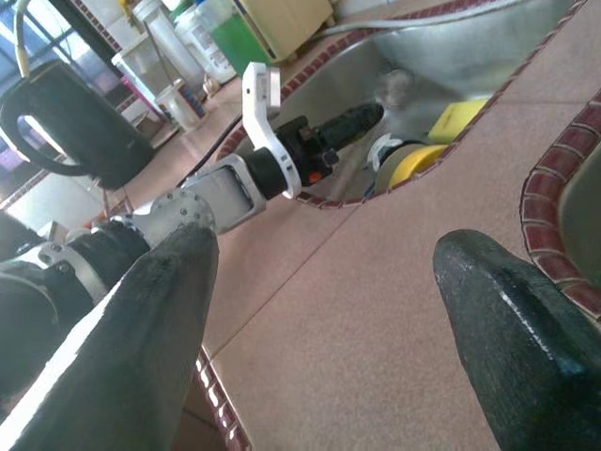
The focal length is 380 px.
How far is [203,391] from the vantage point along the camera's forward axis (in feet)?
0.819

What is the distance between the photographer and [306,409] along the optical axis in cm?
19.5

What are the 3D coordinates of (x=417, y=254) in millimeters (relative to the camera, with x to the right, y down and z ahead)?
(70, 20, 224)

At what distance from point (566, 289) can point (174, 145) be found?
2.607ft

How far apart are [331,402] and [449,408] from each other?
0.192ft

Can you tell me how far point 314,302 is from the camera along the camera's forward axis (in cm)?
24.6

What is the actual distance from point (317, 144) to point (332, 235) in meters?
0.090

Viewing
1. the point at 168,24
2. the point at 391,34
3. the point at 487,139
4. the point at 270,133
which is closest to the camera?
the point at 487,139

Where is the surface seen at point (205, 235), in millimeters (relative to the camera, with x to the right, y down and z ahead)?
(-24, 4, 96)

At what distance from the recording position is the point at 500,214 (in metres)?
0.209

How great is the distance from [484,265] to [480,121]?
0.238 metres

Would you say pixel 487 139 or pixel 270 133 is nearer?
pixel 487 139

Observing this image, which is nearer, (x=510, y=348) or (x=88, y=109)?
(x=510, y=348)

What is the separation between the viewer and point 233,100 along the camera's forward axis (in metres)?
0.789

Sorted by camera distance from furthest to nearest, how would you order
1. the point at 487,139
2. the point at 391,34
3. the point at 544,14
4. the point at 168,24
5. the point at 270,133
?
the point at 168,24, the point at 391,34, the point at 544,14, the point at 270,133, the point at 487,139

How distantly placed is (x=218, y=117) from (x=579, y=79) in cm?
62.8

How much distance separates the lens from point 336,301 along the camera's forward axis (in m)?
0.235

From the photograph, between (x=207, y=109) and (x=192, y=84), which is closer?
(x=207, y=109)

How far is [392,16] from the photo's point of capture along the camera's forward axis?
1.911ft

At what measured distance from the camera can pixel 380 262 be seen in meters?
0.236

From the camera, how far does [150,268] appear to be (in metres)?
0.073

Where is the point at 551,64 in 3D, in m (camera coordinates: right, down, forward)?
(0.187, -0.115, 0.277)

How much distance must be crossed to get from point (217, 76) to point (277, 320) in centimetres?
82.9
